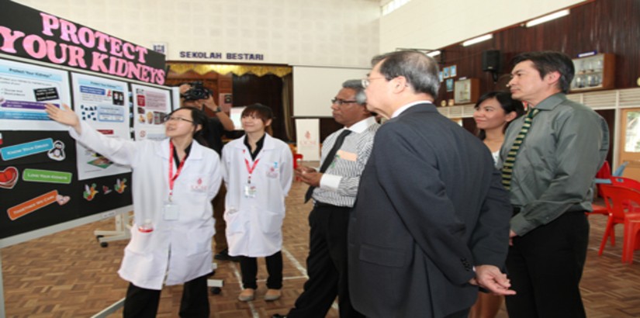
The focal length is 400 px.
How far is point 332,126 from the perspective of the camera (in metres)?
16.1

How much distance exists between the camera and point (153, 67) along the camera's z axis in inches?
128

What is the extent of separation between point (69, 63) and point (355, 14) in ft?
47.6

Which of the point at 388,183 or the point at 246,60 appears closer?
the point at 388,183

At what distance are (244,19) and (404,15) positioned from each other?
5.78 metres

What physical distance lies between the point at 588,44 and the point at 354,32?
8713 mm

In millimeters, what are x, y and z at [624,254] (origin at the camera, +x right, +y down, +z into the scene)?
(3166, 987, 4133)

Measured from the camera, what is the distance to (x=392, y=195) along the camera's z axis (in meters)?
1.26

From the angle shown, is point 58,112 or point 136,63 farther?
point 136,63

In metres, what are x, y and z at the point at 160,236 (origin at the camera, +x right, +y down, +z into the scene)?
(-0.94, 0.46, 2.35)

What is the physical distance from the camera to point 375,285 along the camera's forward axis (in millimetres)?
1312

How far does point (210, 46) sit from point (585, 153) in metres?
14.1

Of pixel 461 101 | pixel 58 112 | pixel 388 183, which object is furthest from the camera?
pixel 461 101

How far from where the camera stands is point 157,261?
231cm

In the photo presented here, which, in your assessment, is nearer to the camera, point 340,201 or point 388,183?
point 388,183

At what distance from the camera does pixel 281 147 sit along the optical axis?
3.37 metres

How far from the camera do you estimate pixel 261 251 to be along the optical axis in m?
3.10

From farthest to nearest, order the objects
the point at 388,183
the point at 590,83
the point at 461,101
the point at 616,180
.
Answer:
the point at 461,101 → the point at 590,83 → the point at 616,180 → the point at 388,183

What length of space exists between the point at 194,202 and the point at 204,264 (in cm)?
40

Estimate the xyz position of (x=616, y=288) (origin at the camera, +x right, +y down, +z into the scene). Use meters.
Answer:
(2.56, 1.12, 3.43)

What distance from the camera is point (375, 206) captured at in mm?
1325

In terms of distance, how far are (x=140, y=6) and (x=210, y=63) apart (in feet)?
9.36

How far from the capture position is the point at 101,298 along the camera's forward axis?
10.5 feet
